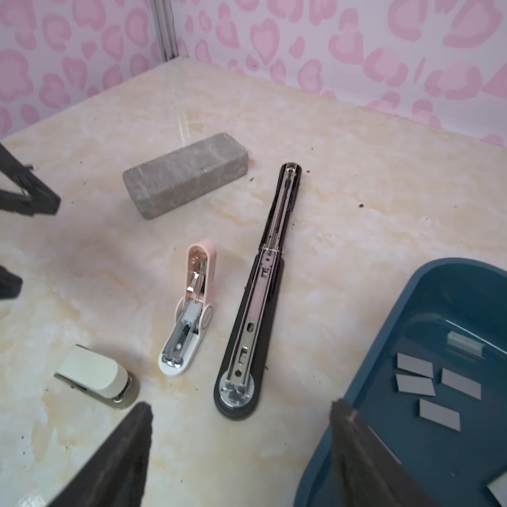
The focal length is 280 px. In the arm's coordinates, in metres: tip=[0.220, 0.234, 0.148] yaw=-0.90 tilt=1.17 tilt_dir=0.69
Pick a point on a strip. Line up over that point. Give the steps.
Strip: pixel (454, 381)
Where the gripper would land: (248, 465)
Error right in the picture ≈ 0.165 m
Error up in the picture ≈ 0.048 m
Picture right, in the arm's axes = (cos(yaw), sin(yaw)) = (cos(-0.90), sin(-0.90)) = (0.622, -0.783)
Picture up, in the arm's axes = (-sin(yaw), cos(yaw)) = (0.783, 0.622)
Move = error right × picture right + error up × picture up = 0.165 × (0.622, -0.783) + 0.048 × (0.783, 0.622) = (0.140, -0.099) m
Target = tip + move = (0.220, 0.234) + (0.140, -0.099) = (0.360, 0.135) m
Distance to move = √(0.140² + (-0.099)²) = 0.171 m
Already lined up (within 0.02 m)? 0.171 ≥ 0.02, so no
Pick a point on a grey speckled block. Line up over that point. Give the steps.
Grey speckled block: pixel (167, 182)
Where the gripper would land: (248, 465)
Error right in the picture ≈ -0.091 m
Error up in the picture ≈ 0.267 m
Picture right, in the arm's axes = (cos(yaw), sin(yaw)) = (cos(-0.90), sin(-0.90)) = (0.622, -0.783)
Picture up, in the arm's axes = (-sin(yaw), cos(yaw)) = (0.783, 0.622)
Move = error right × picture right + error up × picture up = -0.091 × (0.622, -0.783) + 0.267 × (0.783, 0.622) = (0.152, 0.237) m
Target = tip + move = (0.220, 0.234) + (0.152, 0.237) = (0.372, 0.471) m
Distance to move = √(0.152² + 0.237²) = 0.282 m
Already lined up (within 0.02 m)? 0.282 ≥ 0.02, so no
